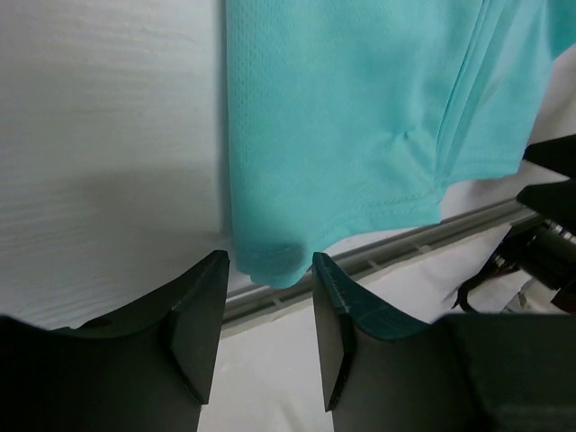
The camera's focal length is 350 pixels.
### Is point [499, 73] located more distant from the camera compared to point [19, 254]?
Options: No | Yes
Yes

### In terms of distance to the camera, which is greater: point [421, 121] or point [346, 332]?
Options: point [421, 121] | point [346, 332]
point [421, 121]

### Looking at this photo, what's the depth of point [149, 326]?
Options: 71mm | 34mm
71mm

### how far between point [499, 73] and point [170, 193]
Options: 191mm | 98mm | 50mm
191mm

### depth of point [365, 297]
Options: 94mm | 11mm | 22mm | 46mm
94mm

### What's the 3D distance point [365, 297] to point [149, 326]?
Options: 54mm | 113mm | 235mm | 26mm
54mm

